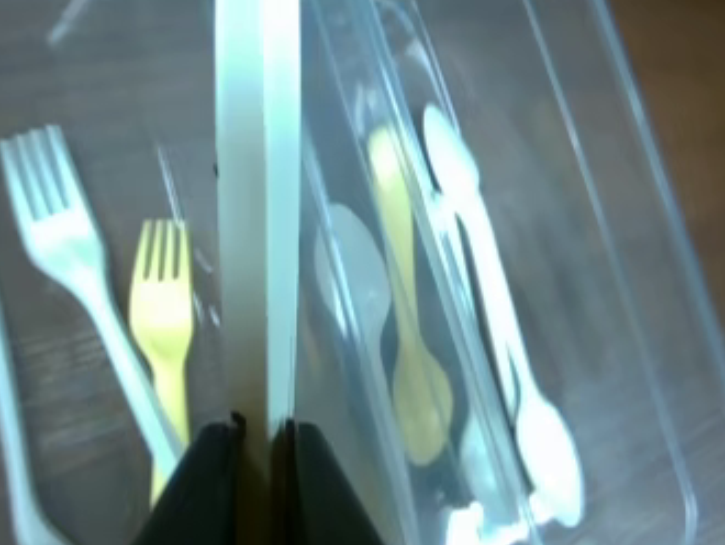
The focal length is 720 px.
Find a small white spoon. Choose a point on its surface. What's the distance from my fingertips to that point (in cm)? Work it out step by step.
Where the fingertips would meet: pixel (258, 459), depth ≈ 9.5 cm
Small white spoon: pixel (543, 436), depth ≈ 35.7 cm
Ahead = object depth - fingertip depth = 35.7 - 9.5 = 26.2 cm
Right of the fingertips ≈ 14.1 cm
Down from the fingertips ≈ 8.2 cm
Straight-line distance = √(ahead² + right² + down²) = √(26.2² + 14.1² + 8.2²) = 30.9 cm
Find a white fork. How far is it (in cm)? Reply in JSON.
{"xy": [60, 236], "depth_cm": 27.6}
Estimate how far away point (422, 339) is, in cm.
33.8
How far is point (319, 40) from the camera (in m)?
0.35
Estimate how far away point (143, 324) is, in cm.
28.1
